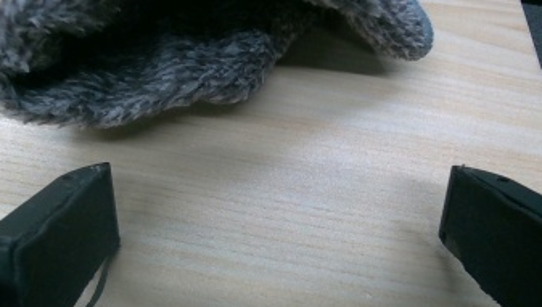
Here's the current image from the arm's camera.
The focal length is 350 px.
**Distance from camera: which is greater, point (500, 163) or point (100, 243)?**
point (500, 163)

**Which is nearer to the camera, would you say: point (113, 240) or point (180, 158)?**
point (113, 240)

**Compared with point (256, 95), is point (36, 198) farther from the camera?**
no

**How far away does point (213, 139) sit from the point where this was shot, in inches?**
4.4 inches

